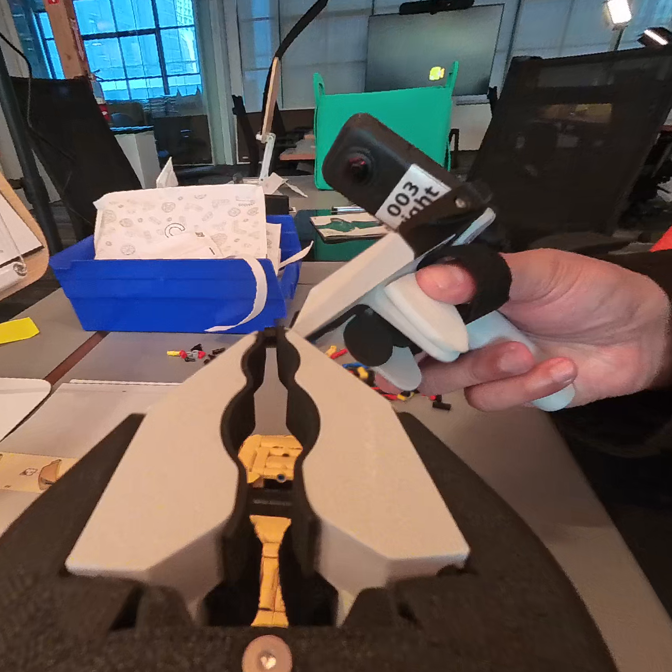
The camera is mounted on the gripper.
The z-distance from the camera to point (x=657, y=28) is 455.3 cm.
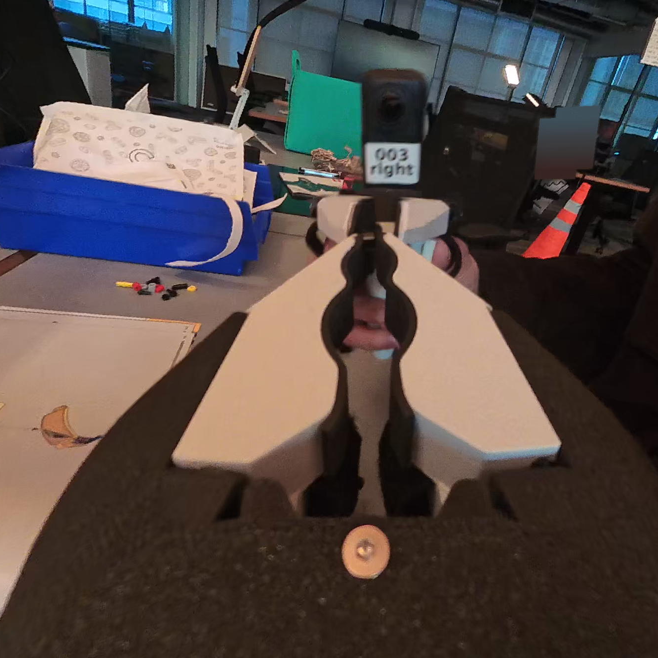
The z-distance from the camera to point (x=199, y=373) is 8.5 cm.
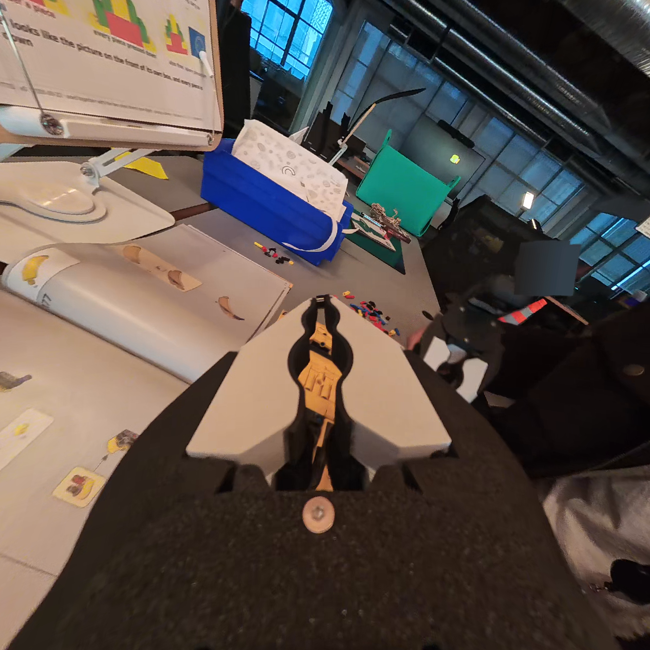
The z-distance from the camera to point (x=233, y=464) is 6.2 cm.
